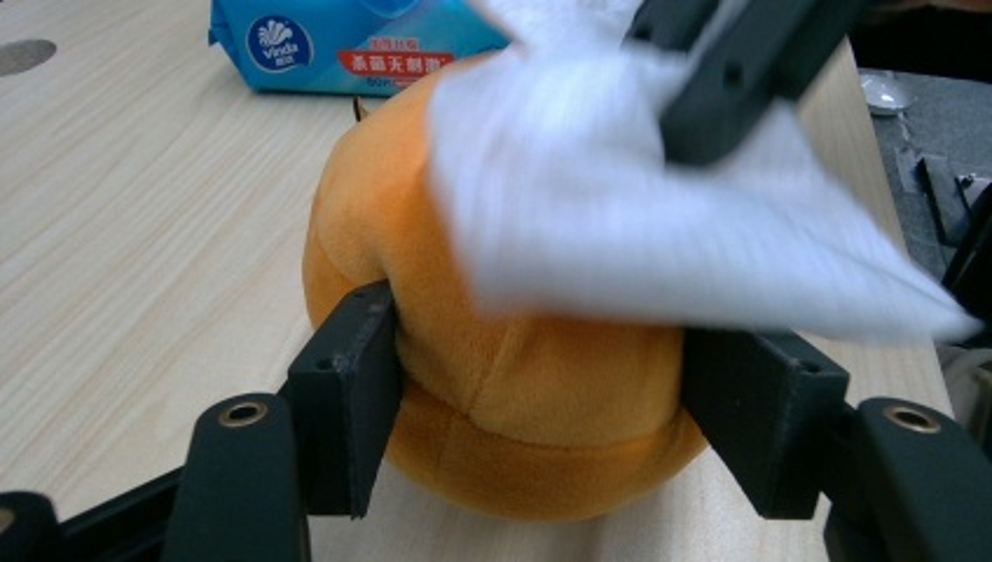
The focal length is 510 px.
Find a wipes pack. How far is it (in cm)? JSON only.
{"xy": [305, 45], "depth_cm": 26.2}
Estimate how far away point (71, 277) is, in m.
0.212
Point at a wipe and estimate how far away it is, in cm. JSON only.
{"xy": [600, 232], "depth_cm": 7.9}
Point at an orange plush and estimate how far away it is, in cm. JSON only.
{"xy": [546, 429], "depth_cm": 8.4}
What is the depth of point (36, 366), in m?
0.185
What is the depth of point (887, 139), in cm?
127.0
